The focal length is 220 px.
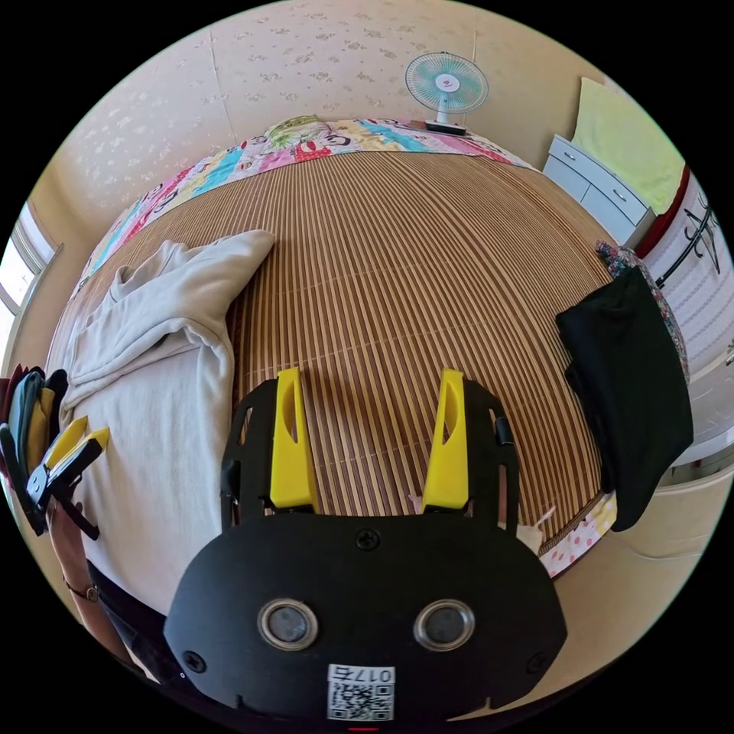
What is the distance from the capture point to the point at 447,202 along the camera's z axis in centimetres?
30.5

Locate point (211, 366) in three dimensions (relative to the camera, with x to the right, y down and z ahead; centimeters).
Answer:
(-15.3, -0.7, 18.0)

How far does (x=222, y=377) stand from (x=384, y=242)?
0.246 m

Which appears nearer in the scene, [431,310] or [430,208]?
[431,310]

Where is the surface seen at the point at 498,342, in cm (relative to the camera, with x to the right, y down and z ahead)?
(13.3, -3.2, 19.5)

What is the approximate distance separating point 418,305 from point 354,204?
0.239 meters

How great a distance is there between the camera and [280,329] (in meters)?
0.203

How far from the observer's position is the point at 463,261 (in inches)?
9.42

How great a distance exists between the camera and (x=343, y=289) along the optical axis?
219 mm

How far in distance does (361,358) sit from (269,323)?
4.10 inches

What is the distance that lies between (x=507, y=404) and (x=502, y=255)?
8.80 inches

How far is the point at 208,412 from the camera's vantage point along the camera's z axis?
0.167m

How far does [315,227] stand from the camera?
0.270 m

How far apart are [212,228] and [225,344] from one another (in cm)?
33.1

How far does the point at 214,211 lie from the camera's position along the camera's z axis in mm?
335

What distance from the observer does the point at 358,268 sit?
230 millimetres

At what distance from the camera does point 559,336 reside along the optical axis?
19.9cm

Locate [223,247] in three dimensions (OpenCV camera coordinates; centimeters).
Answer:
(-18.9, -16.6, 21.9)

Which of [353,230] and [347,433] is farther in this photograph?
[353,230]

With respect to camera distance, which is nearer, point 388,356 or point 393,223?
point 388,356

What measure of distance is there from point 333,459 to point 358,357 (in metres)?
0.089
